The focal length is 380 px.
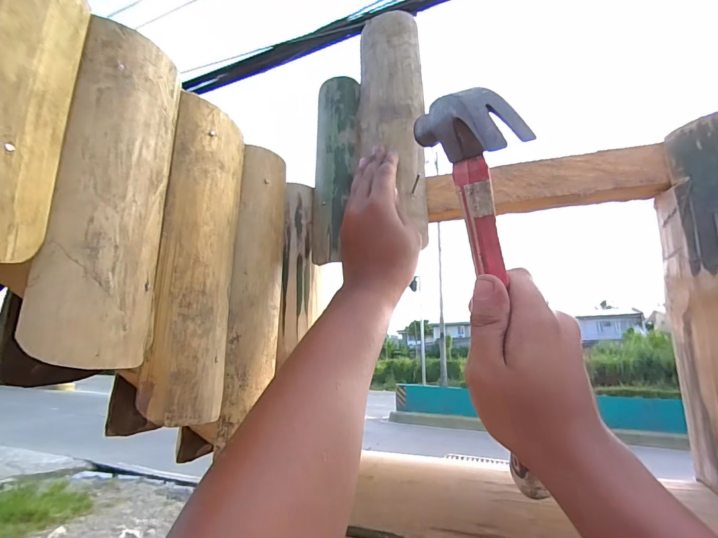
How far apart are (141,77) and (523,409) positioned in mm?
292

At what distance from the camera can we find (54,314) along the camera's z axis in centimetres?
17.8

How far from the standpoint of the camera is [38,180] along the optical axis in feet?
0.581

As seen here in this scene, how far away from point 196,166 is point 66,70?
0.092m

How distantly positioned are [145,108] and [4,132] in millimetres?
77

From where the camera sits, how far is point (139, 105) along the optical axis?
221 millimetres

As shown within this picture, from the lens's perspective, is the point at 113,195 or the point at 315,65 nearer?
the point at 113,195

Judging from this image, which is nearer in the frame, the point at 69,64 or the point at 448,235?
the point at 69,64

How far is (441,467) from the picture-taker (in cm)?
33.5

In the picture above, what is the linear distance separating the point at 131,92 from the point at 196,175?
0.067m

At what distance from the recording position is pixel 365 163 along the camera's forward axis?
1.272 ft

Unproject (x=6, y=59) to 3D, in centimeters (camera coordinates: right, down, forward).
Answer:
(-15.1, -9.0, 16.1)

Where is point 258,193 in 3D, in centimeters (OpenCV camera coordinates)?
(-9.2, -6.9, 34.5)

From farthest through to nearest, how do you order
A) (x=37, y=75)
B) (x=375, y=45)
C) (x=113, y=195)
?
(x=375, y=45), (x=113, y=195), (x=37, y=75)

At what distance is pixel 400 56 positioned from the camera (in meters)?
0.419

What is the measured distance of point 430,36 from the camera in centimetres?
112.9

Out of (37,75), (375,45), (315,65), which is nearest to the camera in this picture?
(37,75)

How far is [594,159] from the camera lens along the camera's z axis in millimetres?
342

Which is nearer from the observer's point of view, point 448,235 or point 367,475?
point 367,475

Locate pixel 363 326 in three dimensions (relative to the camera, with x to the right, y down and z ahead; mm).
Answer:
(3, 43, 279)

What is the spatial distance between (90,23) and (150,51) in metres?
0.031

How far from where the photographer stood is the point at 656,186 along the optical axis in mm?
322

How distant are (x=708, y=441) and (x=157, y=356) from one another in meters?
0.394
